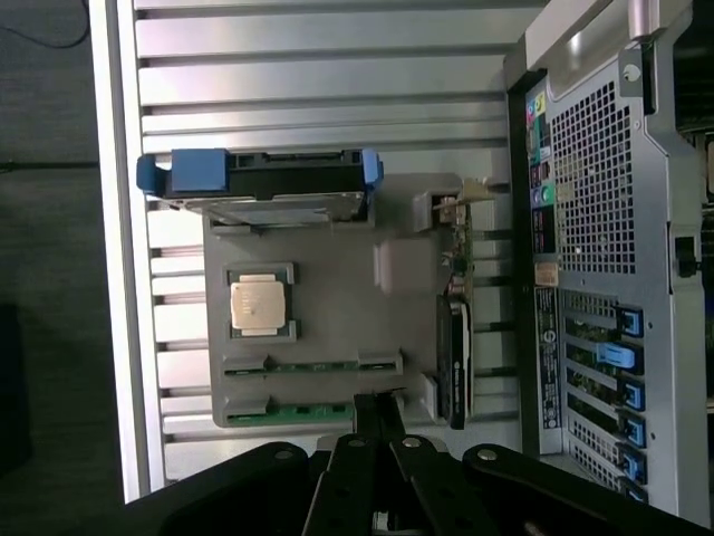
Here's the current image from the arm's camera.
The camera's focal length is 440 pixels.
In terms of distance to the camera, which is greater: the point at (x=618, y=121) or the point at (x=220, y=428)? The point at (x=220, y=428).
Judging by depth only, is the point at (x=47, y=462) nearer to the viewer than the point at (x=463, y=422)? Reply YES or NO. NO.
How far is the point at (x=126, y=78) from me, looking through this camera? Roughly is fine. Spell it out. Thirty-seven centimetres.
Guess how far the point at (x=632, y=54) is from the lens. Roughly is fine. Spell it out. Twenty-two centimetres.
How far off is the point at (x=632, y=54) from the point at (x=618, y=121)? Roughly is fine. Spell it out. Three centimetres.
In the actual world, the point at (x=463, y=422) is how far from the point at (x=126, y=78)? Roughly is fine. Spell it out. Thirty-eight centimetres.
